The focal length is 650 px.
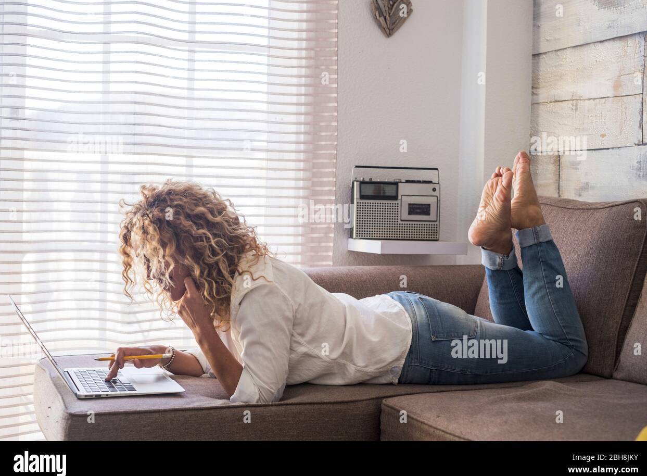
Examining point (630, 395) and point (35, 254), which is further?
point (35, 254)

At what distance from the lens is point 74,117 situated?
7.67 ft

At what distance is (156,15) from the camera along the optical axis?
2.43 meters

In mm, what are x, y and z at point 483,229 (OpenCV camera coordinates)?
(453, -23, 1823)

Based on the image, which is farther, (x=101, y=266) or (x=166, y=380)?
(x=101, y=266)

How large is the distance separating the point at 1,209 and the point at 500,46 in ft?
6.73

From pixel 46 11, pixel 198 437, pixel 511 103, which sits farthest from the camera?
pixel 511 103

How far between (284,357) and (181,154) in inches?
48.8

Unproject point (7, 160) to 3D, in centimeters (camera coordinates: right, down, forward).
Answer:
(-110, -27, 225)

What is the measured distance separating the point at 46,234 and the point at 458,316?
149 cm

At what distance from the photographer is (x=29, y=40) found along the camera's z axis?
2.28m

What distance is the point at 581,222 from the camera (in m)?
1.93

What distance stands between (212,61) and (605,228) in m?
1.55

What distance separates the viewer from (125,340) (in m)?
2.40

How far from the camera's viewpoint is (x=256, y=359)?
1.44 m

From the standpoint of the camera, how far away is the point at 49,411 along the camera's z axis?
4.82 feet

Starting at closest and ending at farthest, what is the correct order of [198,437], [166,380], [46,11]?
[198,437] → [166,380] → [46,11]

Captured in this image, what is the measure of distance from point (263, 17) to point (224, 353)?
1547mm

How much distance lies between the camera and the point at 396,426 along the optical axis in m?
1.47

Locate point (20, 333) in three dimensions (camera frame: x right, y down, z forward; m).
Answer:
(-1.06, 0.33, 2.26)

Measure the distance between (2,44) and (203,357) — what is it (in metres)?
1.35

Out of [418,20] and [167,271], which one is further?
[418,20]

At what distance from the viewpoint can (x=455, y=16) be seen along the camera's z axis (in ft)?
9.21
